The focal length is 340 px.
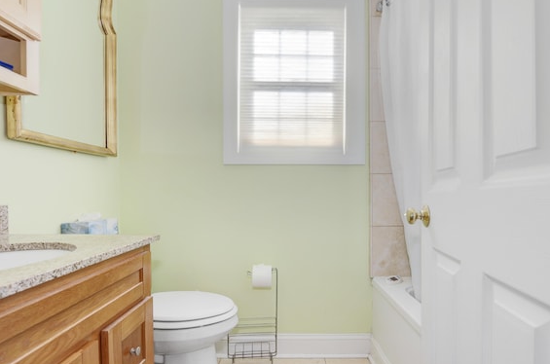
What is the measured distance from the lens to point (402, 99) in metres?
1.73

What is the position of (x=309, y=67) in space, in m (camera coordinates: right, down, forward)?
(0.20, -0.68, 2.02)

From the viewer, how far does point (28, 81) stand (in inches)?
37.2

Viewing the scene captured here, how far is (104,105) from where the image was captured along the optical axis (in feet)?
5.97

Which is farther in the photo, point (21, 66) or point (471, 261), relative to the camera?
point (21, 66)

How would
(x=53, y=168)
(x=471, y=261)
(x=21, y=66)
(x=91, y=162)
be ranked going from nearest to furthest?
(x=471, y=261) → (x=21, y=66) → (x=53, y=168) → (x=91, y=162)

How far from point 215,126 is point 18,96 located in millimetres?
965

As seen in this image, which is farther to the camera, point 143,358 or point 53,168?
point 53,168

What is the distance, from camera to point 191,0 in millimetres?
1999

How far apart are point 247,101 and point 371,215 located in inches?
39.4

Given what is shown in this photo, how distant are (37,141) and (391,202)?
1.77 meters

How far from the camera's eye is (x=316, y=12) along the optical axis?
2.01m

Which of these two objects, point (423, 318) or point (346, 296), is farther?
point (346, 296)

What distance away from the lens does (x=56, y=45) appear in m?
1.44

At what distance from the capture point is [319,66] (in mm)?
2017

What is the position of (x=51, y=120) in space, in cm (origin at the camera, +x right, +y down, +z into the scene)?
(-92, -25, 140)

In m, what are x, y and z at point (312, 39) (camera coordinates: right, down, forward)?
(0.23, -0.85, 2.01)

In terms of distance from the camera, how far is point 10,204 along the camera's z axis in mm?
1219

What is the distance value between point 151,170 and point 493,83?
178cm

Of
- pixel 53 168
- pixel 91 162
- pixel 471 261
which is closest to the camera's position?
pixel 471 261

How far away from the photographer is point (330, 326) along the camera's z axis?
2.00 m

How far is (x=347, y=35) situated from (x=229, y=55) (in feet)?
2.32

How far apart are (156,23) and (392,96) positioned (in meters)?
1.43
